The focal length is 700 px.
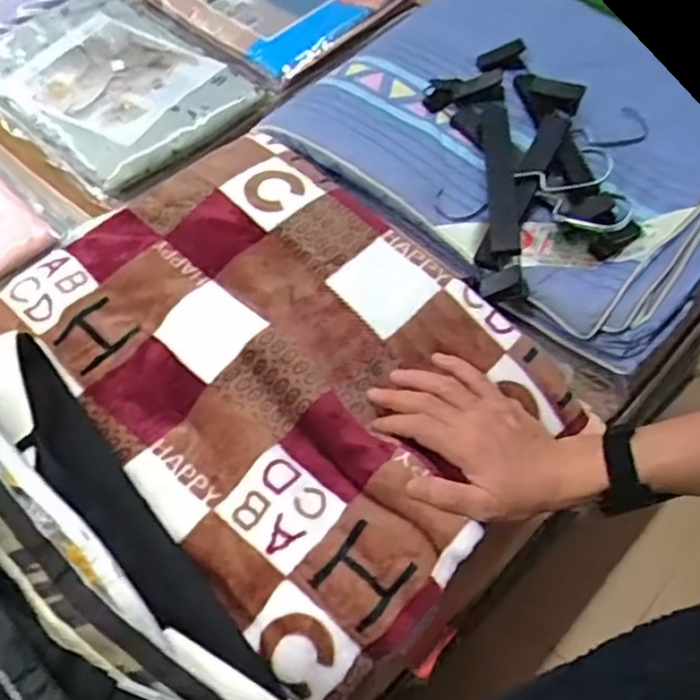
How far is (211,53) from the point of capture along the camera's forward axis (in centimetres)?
106.2

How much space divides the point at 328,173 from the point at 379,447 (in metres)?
0.37

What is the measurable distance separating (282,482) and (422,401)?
0.14 meters

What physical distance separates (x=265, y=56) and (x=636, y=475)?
0.84 meters

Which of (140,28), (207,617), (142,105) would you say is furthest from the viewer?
(140,28)

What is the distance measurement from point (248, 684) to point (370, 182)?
1.786ft

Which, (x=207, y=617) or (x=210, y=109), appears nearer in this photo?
(x=207, y=617)

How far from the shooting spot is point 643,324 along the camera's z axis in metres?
0.70

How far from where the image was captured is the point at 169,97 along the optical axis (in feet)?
3.16

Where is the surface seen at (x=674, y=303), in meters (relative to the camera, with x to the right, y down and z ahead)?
(0.340, -0.048, 0.729)

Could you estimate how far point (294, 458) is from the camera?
1.870 feet

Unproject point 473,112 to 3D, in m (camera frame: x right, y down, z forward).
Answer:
(0.153, -0.294, 0.862)

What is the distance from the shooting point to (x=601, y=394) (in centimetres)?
76.4

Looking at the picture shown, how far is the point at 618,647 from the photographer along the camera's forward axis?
0.55 meters

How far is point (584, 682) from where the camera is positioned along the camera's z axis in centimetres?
52.7

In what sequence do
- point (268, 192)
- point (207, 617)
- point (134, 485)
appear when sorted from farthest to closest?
point (268, 192), point (134, 485), point (207, 617)

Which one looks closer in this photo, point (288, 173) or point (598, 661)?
point (598, 661)

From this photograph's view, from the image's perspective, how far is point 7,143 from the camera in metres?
1.03

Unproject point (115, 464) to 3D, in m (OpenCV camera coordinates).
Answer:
(-0.186, 0.090, 0.551)

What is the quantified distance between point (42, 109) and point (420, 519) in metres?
0.82

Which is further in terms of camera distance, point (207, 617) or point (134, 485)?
point (134, 485)

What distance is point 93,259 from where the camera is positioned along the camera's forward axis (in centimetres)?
68.5

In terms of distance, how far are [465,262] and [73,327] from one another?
40.5 cm
